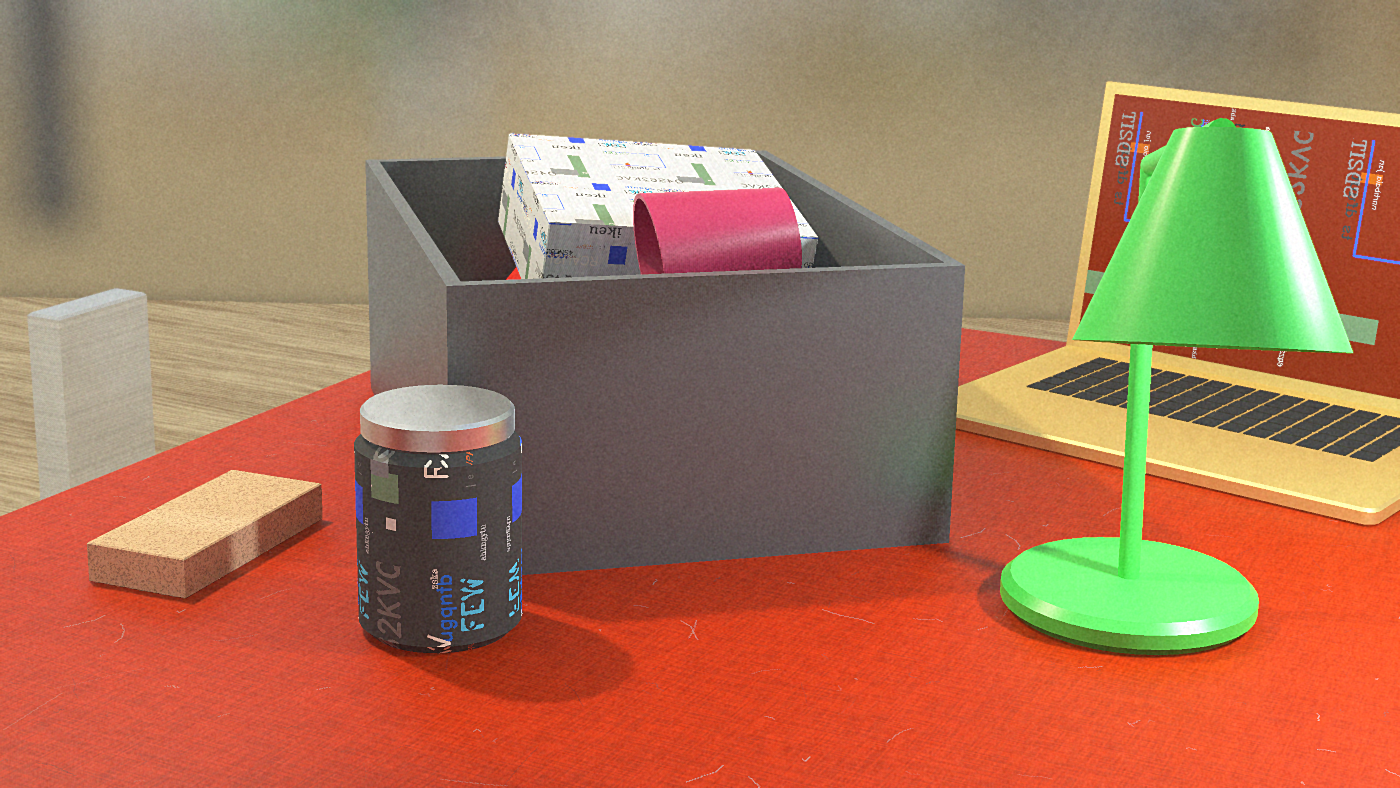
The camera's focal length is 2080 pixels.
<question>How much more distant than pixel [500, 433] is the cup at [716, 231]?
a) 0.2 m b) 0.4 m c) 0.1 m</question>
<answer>a) 0.2 m</answer>
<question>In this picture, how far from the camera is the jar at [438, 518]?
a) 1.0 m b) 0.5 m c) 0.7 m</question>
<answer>a) 1.0 m</answer>
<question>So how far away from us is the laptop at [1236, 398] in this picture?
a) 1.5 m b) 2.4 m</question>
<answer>a) 1.5 m</answer>
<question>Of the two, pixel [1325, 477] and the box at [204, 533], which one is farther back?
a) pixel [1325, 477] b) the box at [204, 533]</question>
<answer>a) pixel [1325, 477]</answer>
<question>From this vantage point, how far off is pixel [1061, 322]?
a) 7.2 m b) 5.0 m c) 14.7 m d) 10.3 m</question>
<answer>b) 5.0 m</answer>
